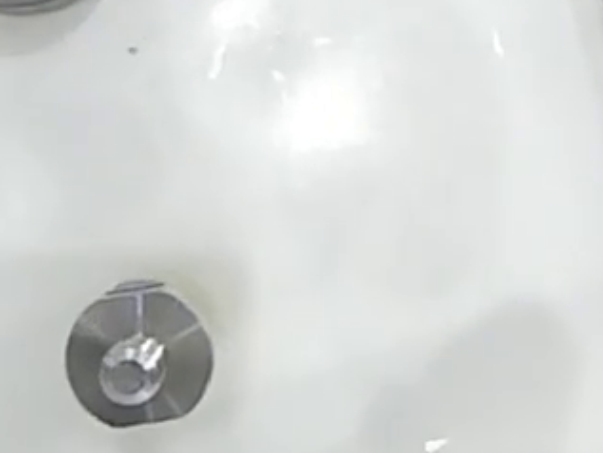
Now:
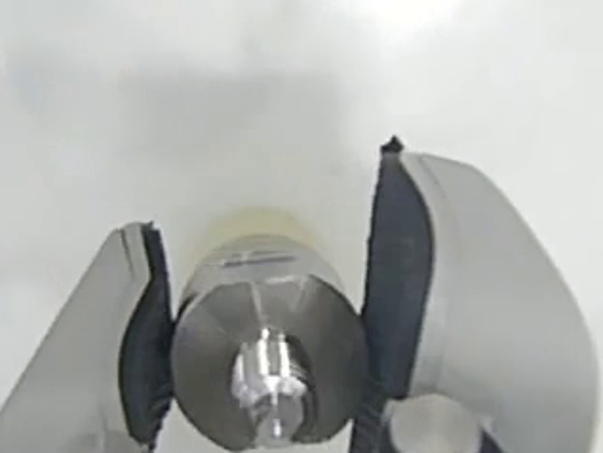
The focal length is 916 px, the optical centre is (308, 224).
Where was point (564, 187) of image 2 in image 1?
[390, 235]
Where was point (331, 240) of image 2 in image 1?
[215, 292]
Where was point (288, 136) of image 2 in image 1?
[175, 213]
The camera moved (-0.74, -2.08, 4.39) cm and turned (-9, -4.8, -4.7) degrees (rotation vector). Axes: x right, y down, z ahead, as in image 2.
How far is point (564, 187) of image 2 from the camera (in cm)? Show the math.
In image 1: (390, 235)
Lens distortion: small
Corrected for the turn = (390, 235) rotated by (9, 4.8, 4.7) degrees = (474, 100)
Disparity in x = 474 − 564 = -90 px
Pixels from centre = 474 − 308 = 166 px
Depth = (focal length × move right − pixels from centre × move ahead) / disparity = (916 × (-0.74) − 166 × 4.39) / (-90) = (-677.84 − 728.74) / (-90) = -1406.58 / (-90) = 15.6 cm
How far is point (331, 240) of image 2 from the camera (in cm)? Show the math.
In image 1: (215, 292)
Lens distortion: small
Corrected for the turn = (215, 292) rotated by (9, 4.8, 4.7) degrees = (293, 143)
Disparity in y = 143 − 240 = -97 px
Pixels from centre = 143 − 224 = -81 px
Depth = (focal length × move down − pixels from centre × move ahead) / disparity = (916 × (-2.08) − (-81) × 4.39) / (-97) = (-1905.28 − (-355.59)) / (-97) = -1549.69 / (-97) = 16.0 cm
